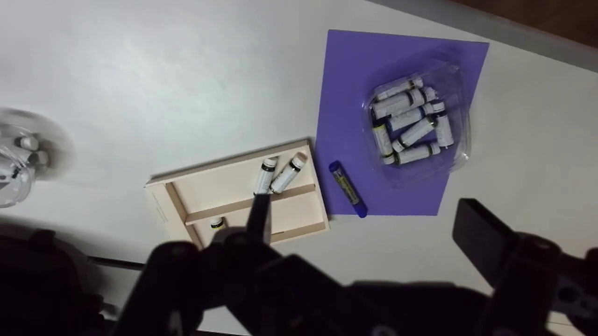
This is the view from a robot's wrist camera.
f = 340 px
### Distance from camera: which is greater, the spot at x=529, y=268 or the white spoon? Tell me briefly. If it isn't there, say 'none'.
none

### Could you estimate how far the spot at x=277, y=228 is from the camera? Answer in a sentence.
As far as I can tell, the spot at x=277, y=228 is 66.2cm from the camera.

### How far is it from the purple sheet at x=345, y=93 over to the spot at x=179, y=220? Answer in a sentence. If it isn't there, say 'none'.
The direct distance between the purple sheet at x=345, y=93 and the spot at x=179, y=220 works out to 36.2cm.

